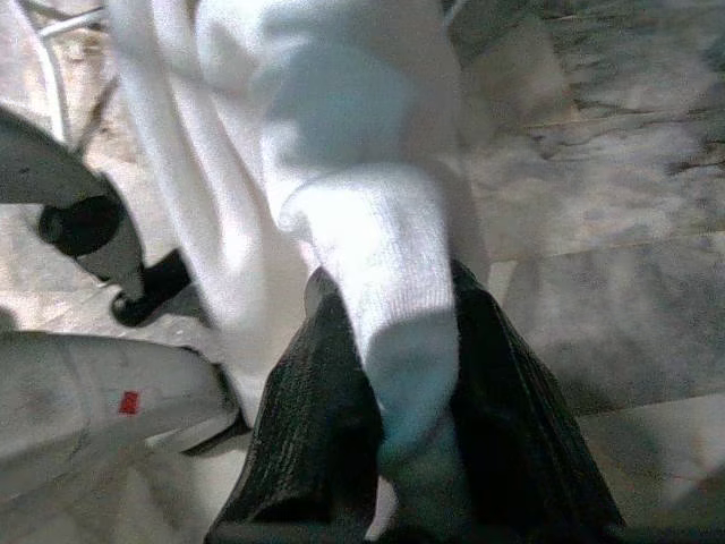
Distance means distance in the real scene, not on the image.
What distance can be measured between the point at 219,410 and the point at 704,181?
3.283 feet

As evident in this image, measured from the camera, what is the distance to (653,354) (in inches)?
31.25

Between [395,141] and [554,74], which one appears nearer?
[395,141]

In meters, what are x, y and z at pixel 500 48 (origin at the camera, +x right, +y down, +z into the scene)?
(0.304, -0.493, 1.026)

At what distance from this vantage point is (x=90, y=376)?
0.301 m

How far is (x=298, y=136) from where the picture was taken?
0.088 meters

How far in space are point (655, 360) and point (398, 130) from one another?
2.896ft

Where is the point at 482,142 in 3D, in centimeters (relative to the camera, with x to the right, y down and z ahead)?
(24.0, -25.7, 93.8)

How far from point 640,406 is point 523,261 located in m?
0.307

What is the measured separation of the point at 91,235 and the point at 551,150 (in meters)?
0.832

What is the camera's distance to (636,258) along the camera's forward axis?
2.783ft

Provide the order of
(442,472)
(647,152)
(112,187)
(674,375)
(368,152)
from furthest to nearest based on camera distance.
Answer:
1. (647,152)
2. (674,375)
3. (112,187)
4. (368,152)
5. (442,472)

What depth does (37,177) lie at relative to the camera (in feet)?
1.395

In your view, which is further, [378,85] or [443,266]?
[378,85]

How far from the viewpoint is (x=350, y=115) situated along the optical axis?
8.6cm

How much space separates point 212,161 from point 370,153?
51 millimetres

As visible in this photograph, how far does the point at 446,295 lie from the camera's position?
0.063m

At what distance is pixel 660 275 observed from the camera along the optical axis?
2.755ft

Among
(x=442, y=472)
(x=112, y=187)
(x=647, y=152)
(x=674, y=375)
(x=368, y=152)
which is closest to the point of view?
(x=442, y=472)

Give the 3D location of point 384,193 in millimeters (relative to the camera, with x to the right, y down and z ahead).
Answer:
(3, -11, 66)

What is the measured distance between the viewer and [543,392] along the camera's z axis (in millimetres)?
60

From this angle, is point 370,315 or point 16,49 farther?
point 16,49

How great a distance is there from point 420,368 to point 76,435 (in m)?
0.305
